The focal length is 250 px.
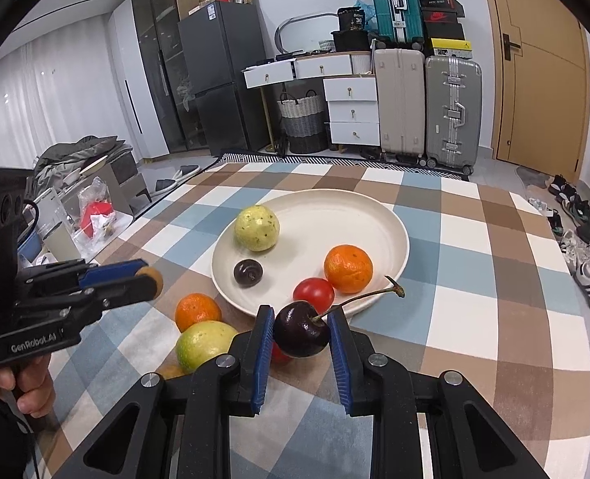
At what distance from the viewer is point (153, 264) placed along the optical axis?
337 millimetres

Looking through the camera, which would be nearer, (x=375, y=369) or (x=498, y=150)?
(x=375, y=369)

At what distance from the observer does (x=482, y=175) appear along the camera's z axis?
1.617 meters

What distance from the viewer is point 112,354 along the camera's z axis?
8.41 inches

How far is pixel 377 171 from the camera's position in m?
0.453

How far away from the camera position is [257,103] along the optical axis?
2.118 metres

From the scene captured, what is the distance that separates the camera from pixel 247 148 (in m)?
2.354

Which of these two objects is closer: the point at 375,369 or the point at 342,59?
the point at 375,369

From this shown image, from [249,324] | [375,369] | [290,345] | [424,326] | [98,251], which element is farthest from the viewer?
[98,251]

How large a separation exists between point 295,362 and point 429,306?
136 mm

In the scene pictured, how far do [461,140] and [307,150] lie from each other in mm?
1305

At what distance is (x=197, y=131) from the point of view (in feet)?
8.911

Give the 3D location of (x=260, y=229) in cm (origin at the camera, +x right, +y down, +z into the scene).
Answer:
(-3.8, -1.2, 28.0)

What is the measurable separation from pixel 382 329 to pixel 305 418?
10.2 centimetres

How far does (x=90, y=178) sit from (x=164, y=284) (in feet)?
4.262

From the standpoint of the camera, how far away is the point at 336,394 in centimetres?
16.4

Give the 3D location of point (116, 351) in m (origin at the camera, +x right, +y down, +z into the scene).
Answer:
(-0.210, 0.127, 0.217)

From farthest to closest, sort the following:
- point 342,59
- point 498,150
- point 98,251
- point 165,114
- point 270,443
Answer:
1. point 165,114
2. point 498,150
3. point 342,59
4. point 98,251
5. point 270,443

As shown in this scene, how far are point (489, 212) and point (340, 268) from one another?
285 millimetres

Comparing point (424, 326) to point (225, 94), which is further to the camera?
point (225, 94)

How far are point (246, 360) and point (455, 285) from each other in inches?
9.17

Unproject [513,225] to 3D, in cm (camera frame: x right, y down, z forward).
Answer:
(32.8, -2.6, 27.1)

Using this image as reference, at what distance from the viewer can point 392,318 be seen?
209mm
